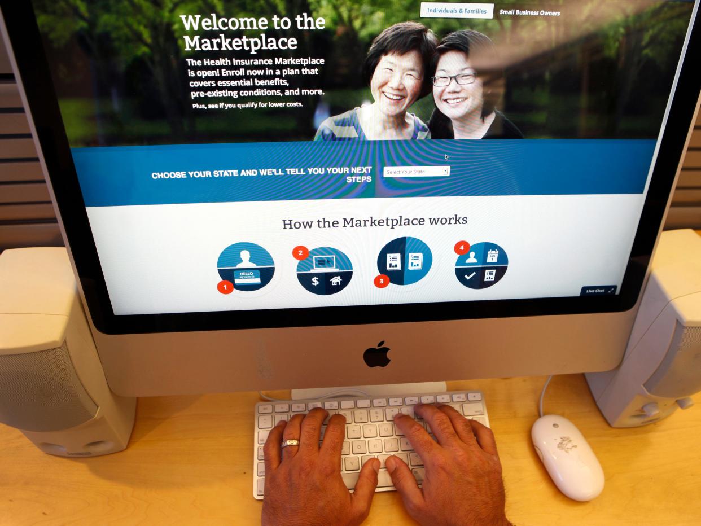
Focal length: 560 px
The white computer mouse has a width of 0.055 m.
The real-world length of the white keyboard comes to approximately 0.278 m.
Along its longest axis, the monitor stand measures 0.198 m.
Judging by eye, the white keyboard is 0.665 m from the camera.
Along its longest axis, the white computer mouse measures 0.109 m.
